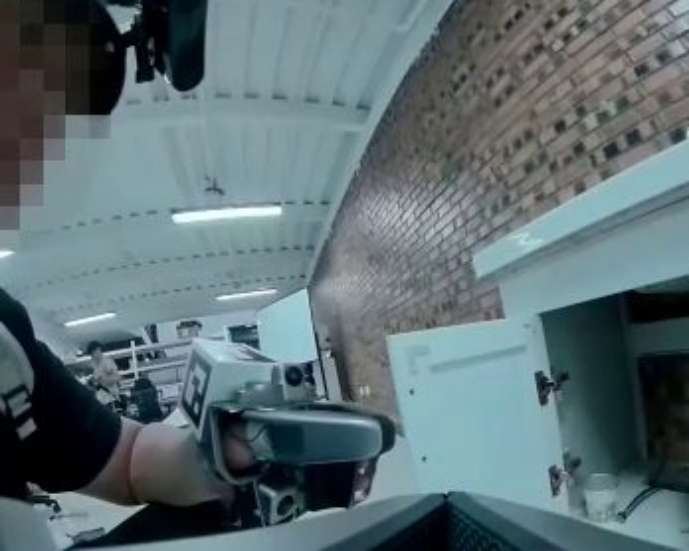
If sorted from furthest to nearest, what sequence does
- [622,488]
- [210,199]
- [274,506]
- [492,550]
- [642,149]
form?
[210,199], [642,149], [622,488], [274,506], [492,550]

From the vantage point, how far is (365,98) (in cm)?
258.0

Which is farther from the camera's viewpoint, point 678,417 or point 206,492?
point 678,417

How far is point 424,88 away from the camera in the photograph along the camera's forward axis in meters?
1.773

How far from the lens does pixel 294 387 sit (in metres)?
0.261

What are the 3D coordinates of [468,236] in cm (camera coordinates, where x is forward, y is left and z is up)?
(135.0, -56.7, 20.1)

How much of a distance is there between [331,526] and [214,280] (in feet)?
17.355

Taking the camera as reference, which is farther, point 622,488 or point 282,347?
point 282,347

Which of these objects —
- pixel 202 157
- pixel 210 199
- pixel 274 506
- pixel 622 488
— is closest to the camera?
pixel 274 506

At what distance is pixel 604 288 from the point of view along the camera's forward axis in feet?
1.049

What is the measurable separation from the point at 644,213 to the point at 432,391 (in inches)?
14.88

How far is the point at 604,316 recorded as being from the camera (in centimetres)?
53.7

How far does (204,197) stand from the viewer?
364.0 cm

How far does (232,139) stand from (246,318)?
321.8cm

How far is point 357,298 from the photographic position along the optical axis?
3.028 m

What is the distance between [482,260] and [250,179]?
3.338 meters

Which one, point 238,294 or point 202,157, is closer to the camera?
point 202,157

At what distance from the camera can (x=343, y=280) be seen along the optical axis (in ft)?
11.383

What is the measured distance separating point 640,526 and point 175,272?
5.630 metres

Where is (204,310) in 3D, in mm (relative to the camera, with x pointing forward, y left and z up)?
(5190, 2374, -505)

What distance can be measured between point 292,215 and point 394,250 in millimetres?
2251

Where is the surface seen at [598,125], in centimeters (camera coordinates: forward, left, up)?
(67.6, -70.4, 50.8)

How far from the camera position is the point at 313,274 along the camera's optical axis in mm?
4929
